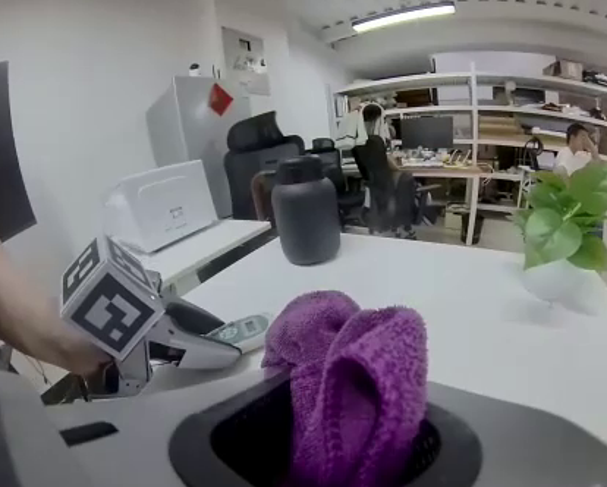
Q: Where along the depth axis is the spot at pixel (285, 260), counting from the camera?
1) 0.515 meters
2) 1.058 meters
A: 1) 0.515 meters
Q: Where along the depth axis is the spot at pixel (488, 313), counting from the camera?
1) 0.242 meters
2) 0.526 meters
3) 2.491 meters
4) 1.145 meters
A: 1) 0.242 meters
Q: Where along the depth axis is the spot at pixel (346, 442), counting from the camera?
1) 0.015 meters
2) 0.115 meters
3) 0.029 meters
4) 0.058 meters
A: 4) 0.058 meters
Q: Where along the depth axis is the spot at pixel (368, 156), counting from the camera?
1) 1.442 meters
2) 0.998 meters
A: 1) 1.442 meters
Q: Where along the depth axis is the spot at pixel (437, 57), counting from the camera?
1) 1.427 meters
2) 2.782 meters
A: 2) 2.782 meters
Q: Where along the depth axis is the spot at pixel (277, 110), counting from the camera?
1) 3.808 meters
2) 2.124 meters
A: 2) 2.124 meters
